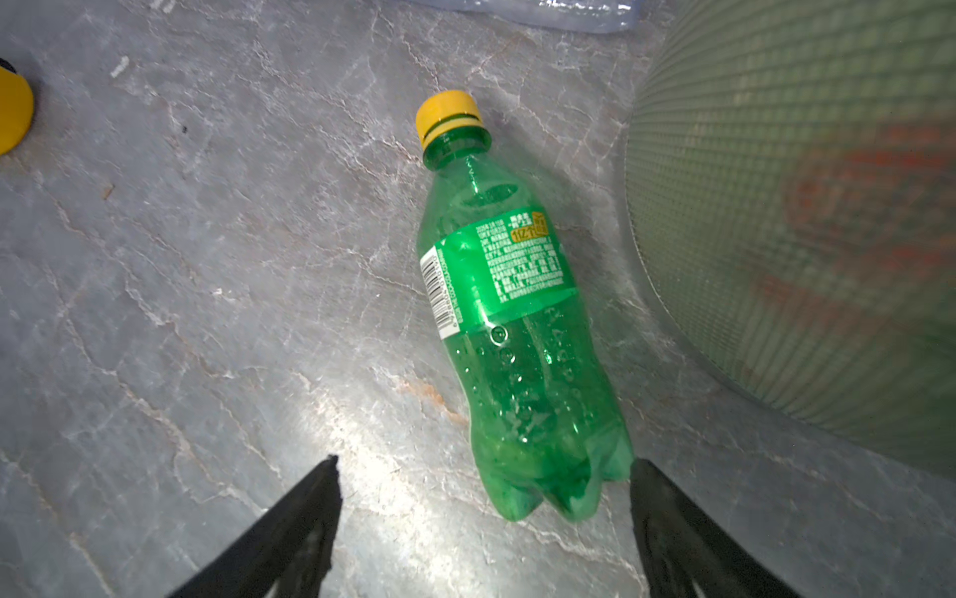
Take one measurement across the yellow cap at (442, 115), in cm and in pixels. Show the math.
Actual size ≈ 2.8 cm
Endpoints: (416, 126), (476, 103)
Size in the image = √((476 - 416)² + (126 - 103)²) = 64 px
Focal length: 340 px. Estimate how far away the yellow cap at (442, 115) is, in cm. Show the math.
Distance from the camera = focal length · actual size / size in the image = 340 · 2.8 / 64 = 14.9 cm
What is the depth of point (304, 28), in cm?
20.9
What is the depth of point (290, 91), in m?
0.20
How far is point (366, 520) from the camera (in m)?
0.17
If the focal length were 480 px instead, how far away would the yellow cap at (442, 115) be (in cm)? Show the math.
Distance from the camera = focal length · actual size / size in the image = 480 · 2.8 / 64 = 21.0 cm
